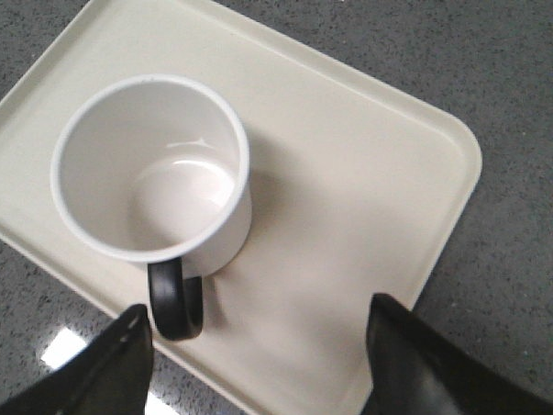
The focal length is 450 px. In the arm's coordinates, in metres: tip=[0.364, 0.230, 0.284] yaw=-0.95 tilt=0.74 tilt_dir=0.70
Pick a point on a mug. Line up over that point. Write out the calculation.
Mug: at (148, 176)
Where the gripper would land: (287, 366)
Offset right in the picture ~ -0.088 m
Offset up in the picture ~ 0.121 m
Picture right, in the arm's axes = (cos(yaw), sin(yaw)) = (cos(-0.95), sin(-0.95)) = (0.582, -0.813)
Picture up, in the arm's axes = (-sin(yaw), cos(yaw)) = (0.813, 0.582)
Move = offset right * picture right + offset up * picture up = -0.088 * (0.582, -0.813) + 0.121 * (0.813, 0.582) = (0.047, 0.142) m
New position = tip + move = (0.364, 0.230) + (0.047, 0.142) = (0.411, 0.372) m
Distance to move = sqrt(0.047**2 + 0.142**2) = 0.150 m
Already lined up (within 0.02 m)? 0.150 >= 0.02, so no
